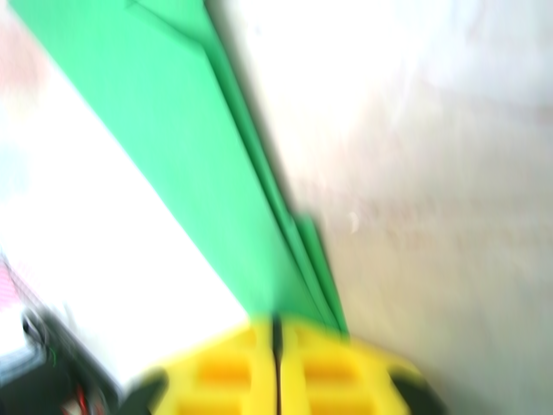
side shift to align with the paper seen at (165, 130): Left: 30 millimeters
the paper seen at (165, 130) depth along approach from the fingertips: 21 millimeters
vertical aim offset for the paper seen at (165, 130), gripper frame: Up: 52 millimeters
